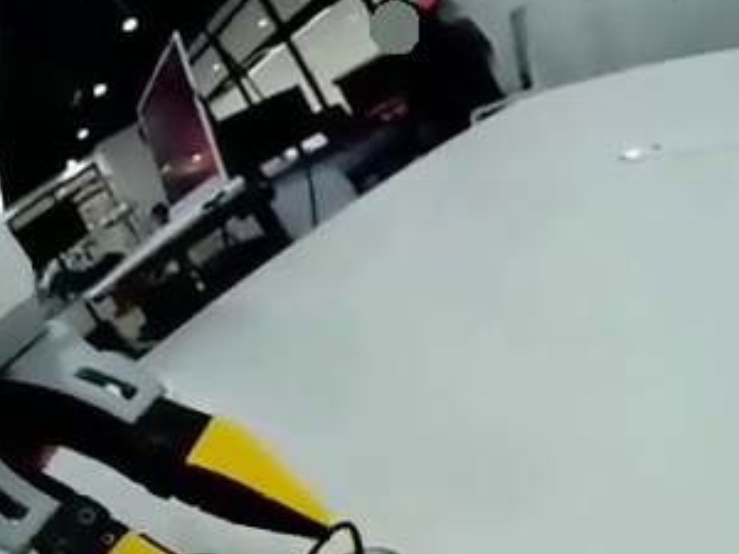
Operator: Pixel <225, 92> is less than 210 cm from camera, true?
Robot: No
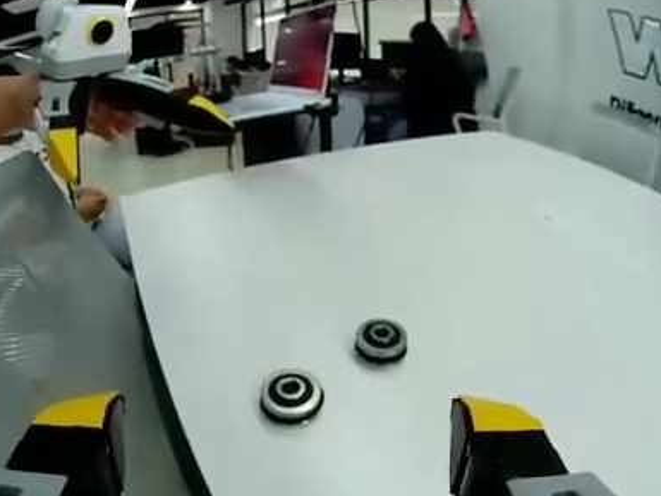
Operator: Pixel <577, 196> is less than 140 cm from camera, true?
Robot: Yes
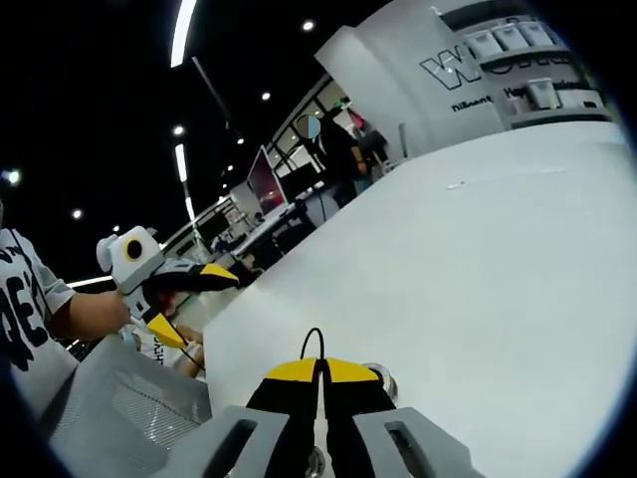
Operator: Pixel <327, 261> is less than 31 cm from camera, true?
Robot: No
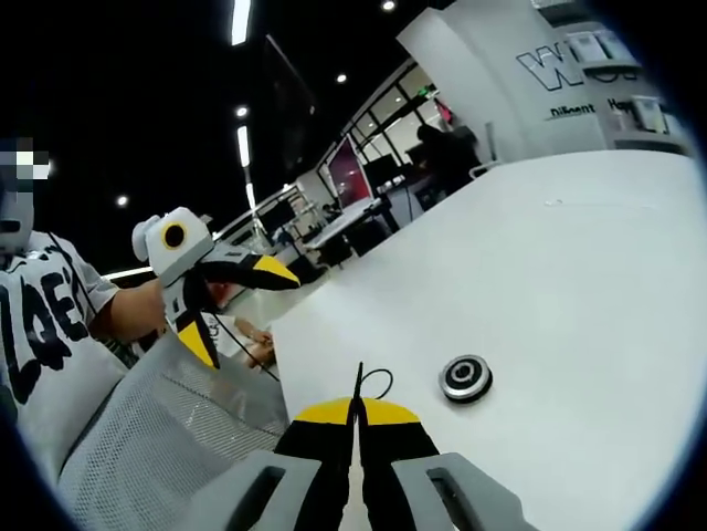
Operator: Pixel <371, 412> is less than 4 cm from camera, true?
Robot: No
